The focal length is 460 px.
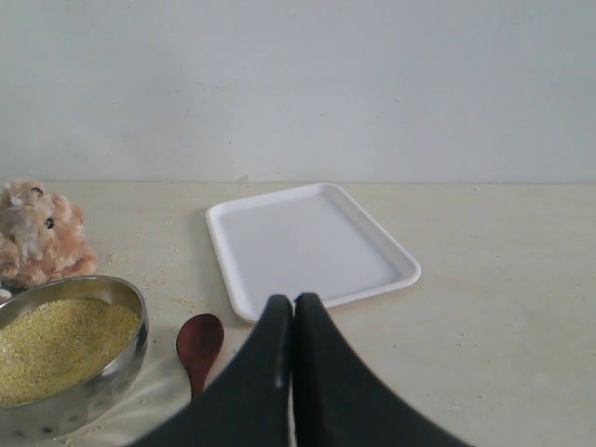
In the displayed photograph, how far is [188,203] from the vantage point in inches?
26.35

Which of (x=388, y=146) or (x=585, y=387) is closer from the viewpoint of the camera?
(x=585, y=387)

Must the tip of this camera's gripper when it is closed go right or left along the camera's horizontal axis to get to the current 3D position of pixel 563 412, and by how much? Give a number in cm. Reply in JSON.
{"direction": "right", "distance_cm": 19.0}

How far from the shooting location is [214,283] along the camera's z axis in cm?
48.9

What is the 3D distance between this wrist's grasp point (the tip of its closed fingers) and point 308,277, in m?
0.372

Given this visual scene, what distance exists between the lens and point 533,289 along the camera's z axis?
451 mm

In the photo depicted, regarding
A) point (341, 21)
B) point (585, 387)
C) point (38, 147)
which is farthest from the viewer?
point (38, 147)

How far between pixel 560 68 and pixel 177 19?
1.595ft

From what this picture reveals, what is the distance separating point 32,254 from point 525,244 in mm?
511

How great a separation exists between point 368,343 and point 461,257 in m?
0.171

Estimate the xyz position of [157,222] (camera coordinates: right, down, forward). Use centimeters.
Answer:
(-18.7, 2.4, 62.5)

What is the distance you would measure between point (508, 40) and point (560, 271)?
11.07 inches

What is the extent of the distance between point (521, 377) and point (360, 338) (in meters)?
0.127

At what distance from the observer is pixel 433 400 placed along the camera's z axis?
343 millimetres

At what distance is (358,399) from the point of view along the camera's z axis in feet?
0.235

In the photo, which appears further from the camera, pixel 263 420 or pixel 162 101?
pixel 162 101

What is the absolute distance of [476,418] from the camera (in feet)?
1.077

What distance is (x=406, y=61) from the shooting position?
0.591 m

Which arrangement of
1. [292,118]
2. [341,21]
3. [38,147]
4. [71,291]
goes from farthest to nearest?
[38,147]
[292,118]
[341,21]
[71,291]

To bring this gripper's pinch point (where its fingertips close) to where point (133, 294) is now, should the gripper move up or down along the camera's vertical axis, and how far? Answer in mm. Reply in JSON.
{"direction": "down", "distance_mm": 42}

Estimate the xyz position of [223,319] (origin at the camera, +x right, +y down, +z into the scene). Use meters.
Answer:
(-0.069, 0.110, 0.437)

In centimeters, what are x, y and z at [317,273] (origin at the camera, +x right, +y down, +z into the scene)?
(2.3, 7.4, 49.3)

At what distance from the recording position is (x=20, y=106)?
0.706 metres

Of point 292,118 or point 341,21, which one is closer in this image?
point 341,21

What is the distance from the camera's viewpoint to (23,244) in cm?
42.5

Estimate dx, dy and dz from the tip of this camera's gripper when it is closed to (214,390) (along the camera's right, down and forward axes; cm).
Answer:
(-1.2, -0.2, -4.7)

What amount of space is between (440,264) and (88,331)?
13.67 inches
